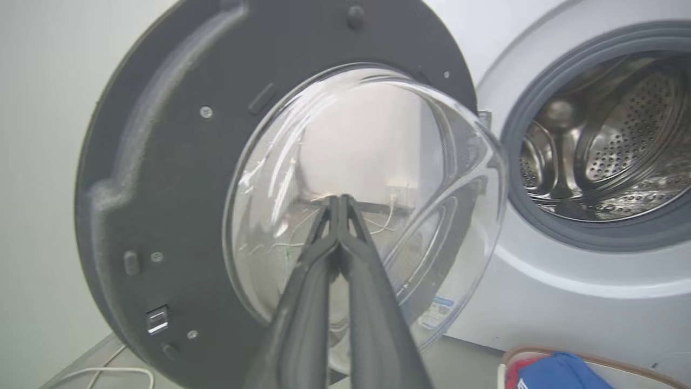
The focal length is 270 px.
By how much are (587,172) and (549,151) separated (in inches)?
4.68

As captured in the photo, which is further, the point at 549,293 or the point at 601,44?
the point at 549,293

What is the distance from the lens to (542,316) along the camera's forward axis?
0.496 m

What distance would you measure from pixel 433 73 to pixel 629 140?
710 millimetres

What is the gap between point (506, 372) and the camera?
43.1cm

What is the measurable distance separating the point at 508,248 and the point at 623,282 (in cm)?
18.9

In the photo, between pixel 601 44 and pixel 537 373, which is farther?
pixel 537 373

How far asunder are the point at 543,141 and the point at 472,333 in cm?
53.7

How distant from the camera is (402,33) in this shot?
248 mm

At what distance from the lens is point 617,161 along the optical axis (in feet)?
2.152

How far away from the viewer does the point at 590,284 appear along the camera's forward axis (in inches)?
17.63

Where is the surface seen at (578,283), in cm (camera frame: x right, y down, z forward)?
(41.9, 17.2, 45.5)

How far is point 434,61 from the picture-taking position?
0.947 ft

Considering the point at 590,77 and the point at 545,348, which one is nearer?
the point at 545,348

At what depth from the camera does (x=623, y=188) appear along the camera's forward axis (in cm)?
64.0

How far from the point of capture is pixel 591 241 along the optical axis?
0.428 meters

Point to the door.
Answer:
[178,162]

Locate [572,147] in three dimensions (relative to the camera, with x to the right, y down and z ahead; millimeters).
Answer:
(615, -108, 693)
